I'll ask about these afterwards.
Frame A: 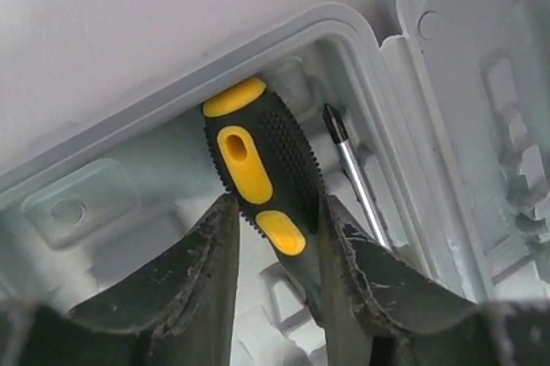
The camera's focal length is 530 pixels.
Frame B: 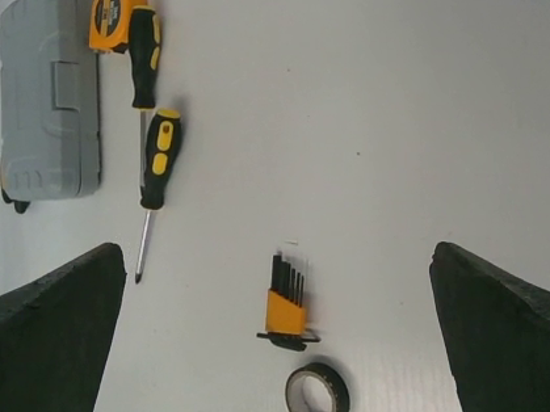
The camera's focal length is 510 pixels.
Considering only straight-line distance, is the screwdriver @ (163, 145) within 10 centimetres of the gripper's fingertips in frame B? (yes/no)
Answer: no
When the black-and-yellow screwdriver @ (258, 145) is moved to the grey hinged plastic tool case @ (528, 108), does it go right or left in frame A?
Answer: right
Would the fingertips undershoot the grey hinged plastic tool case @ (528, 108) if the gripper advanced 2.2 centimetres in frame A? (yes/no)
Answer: yes
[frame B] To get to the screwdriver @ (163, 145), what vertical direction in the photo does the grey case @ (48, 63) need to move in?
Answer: down
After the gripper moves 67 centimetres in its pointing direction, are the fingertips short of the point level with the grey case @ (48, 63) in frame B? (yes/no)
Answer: no
